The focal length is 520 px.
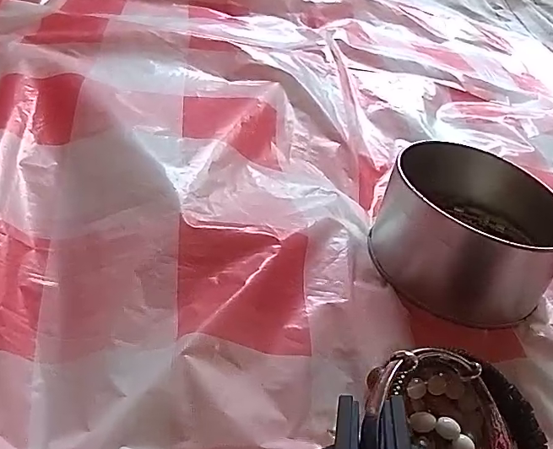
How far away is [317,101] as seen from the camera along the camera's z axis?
0.326m

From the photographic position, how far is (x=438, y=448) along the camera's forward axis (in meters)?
0.173

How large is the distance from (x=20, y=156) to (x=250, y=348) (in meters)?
0.140

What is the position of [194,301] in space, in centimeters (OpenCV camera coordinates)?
(-3.0, 2.7, 18.4)

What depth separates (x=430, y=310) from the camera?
232mm

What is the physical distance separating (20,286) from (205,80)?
17.4 centimetres

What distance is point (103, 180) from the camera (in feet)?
0.711

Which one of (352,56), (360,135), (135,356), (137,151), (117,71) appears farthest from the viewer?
(352,56)

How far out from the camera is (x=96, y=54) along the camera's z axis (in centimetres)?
29.8

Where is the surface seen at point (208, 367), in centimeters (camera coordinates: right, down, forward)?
(-2.3, 4.6, 16.7)

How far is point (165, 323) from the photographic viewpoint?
0.175m

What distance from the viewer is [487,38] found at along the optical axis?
577 mm

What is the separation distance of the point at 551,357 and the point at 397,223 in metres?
0.102

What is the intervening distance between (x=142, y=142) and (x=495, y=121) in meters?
0.290

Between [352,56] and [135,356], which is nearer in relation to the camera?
[135,356]

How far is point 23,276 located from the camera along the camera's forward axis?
184 mm

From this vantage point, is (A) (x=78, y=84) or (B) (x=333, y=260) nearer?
(B) (x=333, y=260)

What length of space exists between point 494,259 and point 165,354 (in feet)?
0.461

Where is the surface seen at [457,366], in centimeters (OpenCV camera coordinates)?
(7.0, 5.5, 18.9)

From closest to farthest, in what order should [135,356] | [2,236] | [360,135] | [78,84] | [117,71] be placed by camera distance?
[135,356], [2,236], [78,84], [117,71], [360,135]

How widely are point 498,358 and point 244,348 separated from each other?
0.398 feet

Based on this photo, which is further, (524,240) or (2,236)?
(524,240)

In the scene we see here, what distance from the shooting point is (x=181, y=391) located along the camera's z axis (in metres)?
0.158
